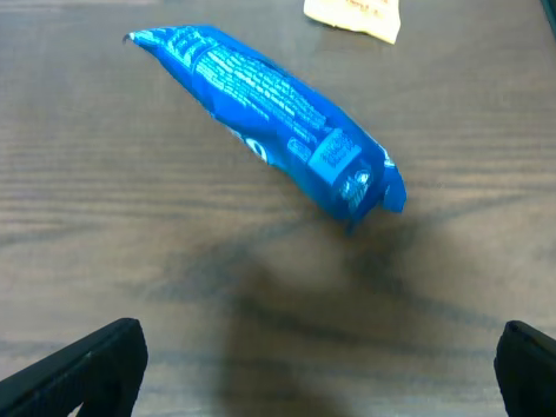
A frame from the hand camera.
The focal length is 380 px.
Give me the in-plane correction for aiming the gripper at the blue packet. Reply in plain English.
Needs 1.0 centimeters left and 2.3 centimeters up to point at the blue packet.
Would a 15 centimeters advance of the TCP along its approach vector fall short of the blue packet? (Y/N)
N
